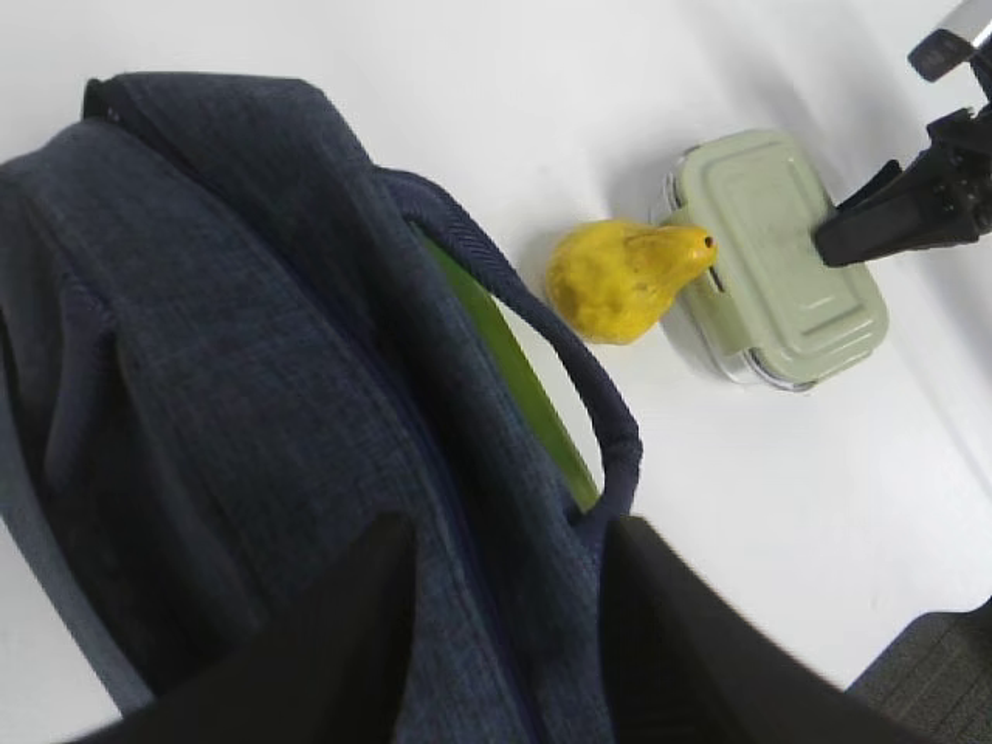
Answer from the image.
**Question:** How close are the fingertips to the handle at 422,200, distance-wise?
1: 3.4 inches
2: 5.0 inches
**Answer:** 2

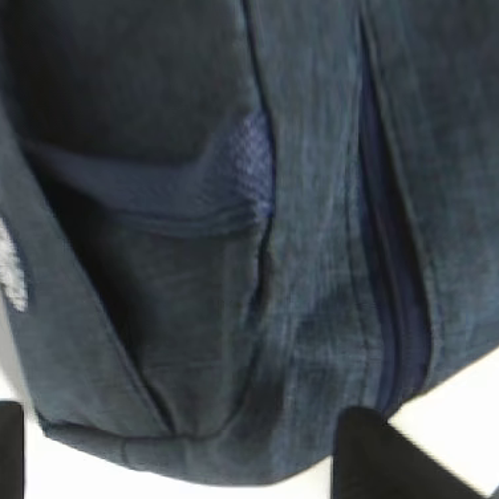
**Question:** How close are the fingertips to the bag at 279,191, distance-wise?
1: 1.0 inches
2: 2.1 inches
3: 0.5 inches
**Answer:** 2

